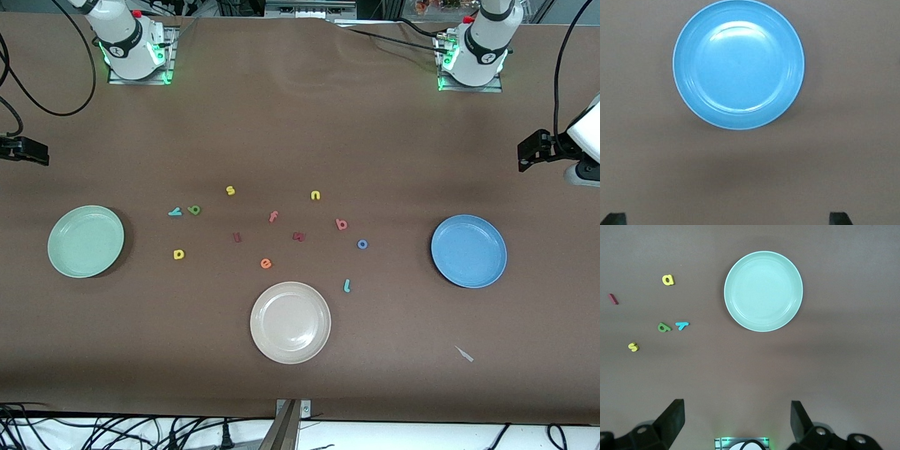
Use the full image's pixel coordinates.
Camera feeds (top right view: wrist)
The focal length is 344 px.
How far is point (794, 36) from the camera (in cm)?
50.9
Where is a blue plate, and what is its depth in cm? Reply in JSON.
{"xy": [739, 64], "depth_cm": 53.3}
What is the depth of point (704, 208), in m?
0.572
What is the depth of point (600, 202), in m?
0.569
